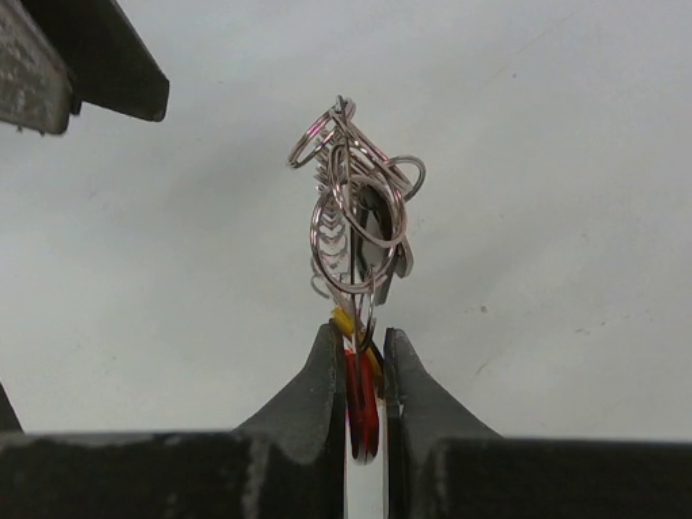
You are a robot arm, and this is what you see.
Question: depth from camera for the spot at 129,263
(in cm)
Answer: approximately 33.5 cm

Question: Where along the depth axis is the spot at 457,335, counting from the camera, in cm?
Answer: approximately 30.5 cm

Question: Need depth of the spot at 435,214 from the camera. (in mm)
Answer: approximately 345 mm

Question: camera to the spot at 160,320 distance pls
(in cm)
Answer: approximately 31.6 cm

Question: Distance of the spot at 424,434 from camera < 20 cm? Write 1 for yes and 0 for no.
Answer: 1

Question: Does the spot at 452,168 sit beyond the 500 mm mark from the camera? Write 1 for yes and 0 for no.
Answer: 0

